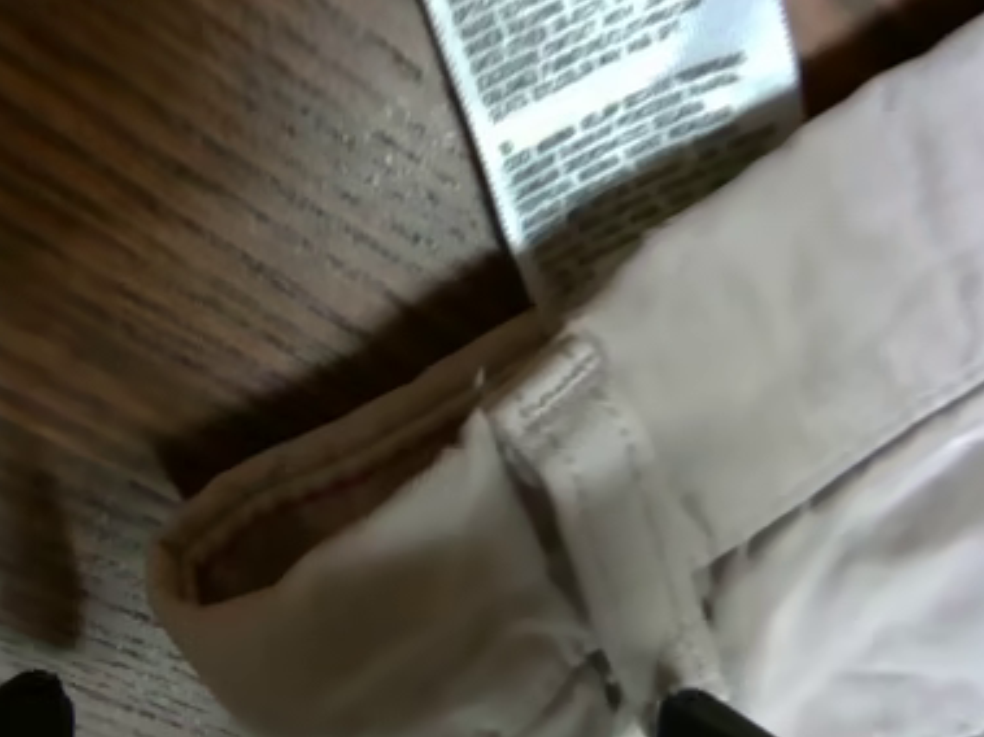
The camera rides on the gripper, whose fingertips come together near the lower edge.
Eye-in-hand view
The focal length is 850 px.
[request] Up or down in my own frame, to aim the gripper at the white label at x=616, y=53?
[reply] up
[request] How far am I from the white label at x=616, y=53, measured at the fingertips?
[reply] 7.9 cm
